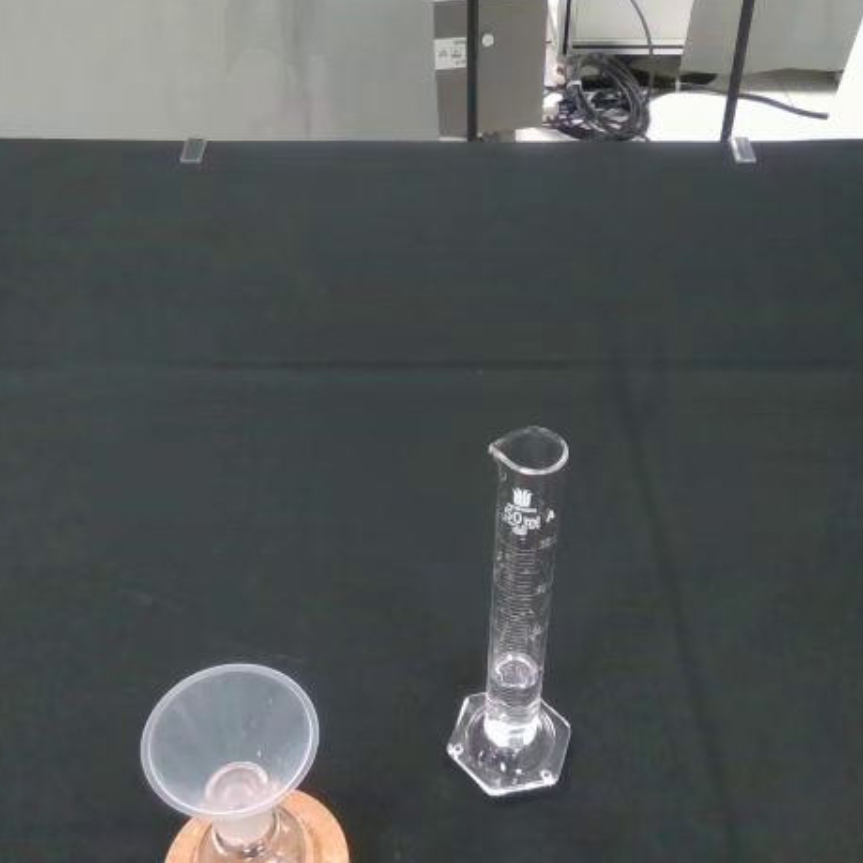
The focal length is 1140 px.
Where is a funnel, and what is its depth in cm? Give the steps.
Location: (229, 745)
Endpoints: (143, 763), (312, 763)
Span in the image = 312 − 143 = 169 px
True span ≈ 6.0 cm
Distance = focal length × true span ÷ span in the image = 1140 × 6.0 ÷ 169 = 40.5 cm
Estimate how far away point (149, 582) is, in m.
0.645
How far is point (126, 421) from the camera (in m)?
0.748
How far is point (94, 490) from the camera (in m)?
0.700
